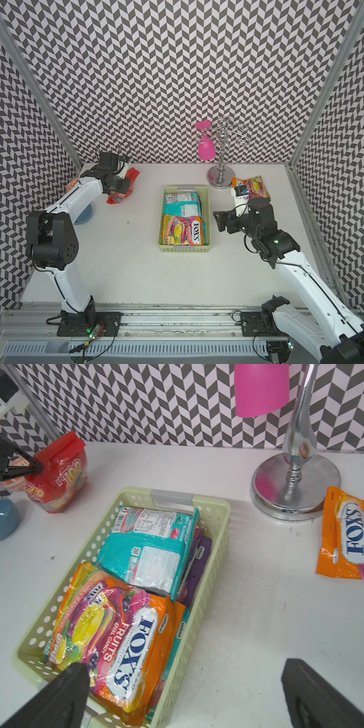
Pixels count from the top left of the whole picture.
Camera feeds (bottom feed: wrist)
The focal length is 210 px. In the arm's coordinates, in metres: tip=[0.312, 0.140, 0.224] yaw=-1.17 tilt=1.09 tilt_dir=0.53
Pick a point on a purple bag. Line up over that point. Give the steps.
Purple bag: at (201, 558)
Where the gripper would land: (216, 692)
Error right in the image ≈ -0.002 m
Error up in the image ≈ 0.180 m
Image right, in the arm's axes = (cos(yaw), sin(yaw)) = (cos(-1.17), sin(-1.17)) = (0.390, -0.921)
Image up, in the arm's axes = (-sin(yaw), cos(yaw)) = (0.921, 0.390)
Move = error right · image right + error up · image up = -0.002 · (0.390, -0.921) + 0.180 · (0.921, 0.390) = (0.165, 0.072) m
Target = tip + move = (0.312, 0.140) + (0.165, 0.072) = (0.477, 0.212) m
Distance to move = √(0.165² + 0.072²) = 0.180 m
Lined up already (within 0.02 m)? 0.180 ≥ 0.02, so no
